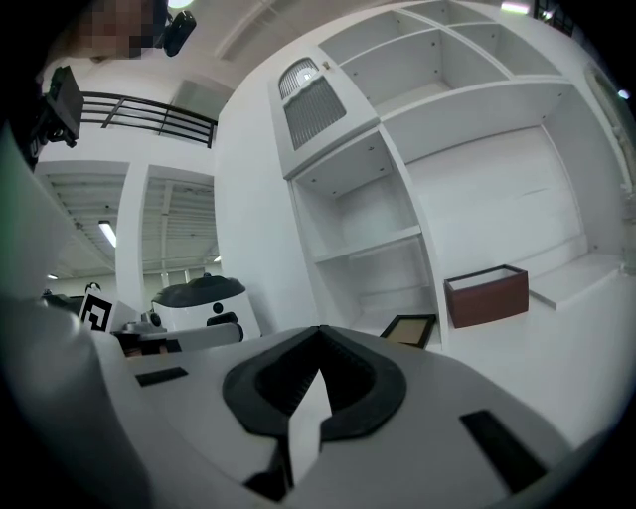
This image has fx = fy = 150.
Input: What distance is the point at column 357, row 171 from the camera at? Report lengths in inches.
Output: about 17.1in
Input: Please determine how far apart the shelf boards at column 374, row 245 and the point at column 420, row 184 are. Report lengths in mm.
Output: about 350mm
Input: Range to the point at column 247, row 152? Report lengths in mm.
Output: about 1036mm
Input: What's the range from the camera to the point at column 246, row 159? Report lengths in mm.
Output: about 1040mm
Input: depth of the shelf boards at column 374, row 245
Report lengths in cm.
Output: about 30.5cm
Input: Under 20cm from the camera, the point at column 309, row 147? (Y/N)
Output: N
